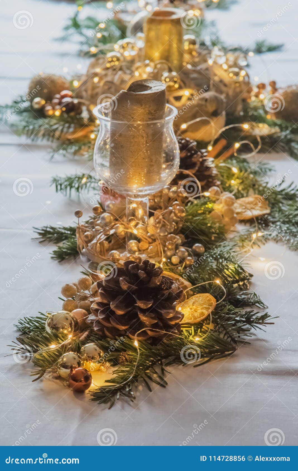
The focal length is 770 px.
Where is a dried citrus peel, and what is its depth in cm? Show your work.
Position in the image: (251, 207)
Opposite edges: (234, 209), (268, 204)
Apparent size = sqrt((268 - 234)**2 + (209 - 204)**2) = 34 px
Physical size ~ 4.6 cm
Distance from the camera = focal length * physical size / apparent size = 770 * 4.6 / 34 = 104.2 cm
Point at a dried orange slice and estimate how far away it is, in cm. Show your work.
Position in the image: (197, 307)
Opposite edges: (181, 320), (214, 297)
Apparent size = sqrt((214 - 181)**2 + (320 - 297)**2) = 40 px
Physical size ~ 4.2 cm
Distance from the camera = focal length * physical size / apparent size = 770 * 4.2 / 40 = 80.8 cm
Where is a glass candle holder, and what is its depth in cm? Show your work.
Position in the image: (136, 159)
Opposite edges: (134, 121), (135, 237)
Apparent size = sqrt((135 - 134)**2 + (237 - 121)**2) = 116 px
Physical size ~ 13.0 cm
Distance from the camera = focal length * physical size / apparent size = 770 * 13.0 / 116 = 86.3 cm
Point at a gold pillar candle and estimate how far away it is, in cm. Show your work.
Position in the image: (137, 135)
Opposite edges: (132, 191), (142, 80)
Apparent size = sqrt((142 - 132)**2 + (191 - 80)**2) = 111 px
Physical size ~ 12.2 cm
Distance from the camera = focal length * physical size / apparent size = 770 * 12.2 / 111 = 84.6 cm
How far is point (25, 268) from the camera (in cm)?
91.1
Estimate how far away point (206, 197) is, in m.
1.049
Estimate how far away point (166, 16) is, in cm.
130.8
